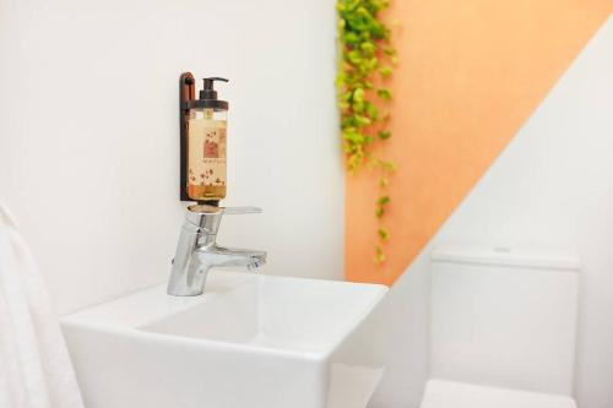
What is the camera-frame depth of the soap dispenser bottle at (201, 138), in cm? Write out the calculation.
Edge pixels: (204, 78), (204, 204)
Real size parallel to the image plane: about 22.8 cm
Size in the image = 204 - 78 = 126 px
Focal length: about 600 px
Depth = focal length * real size / size in the image = 600 * 22.8 / 126 = 108.6 cm
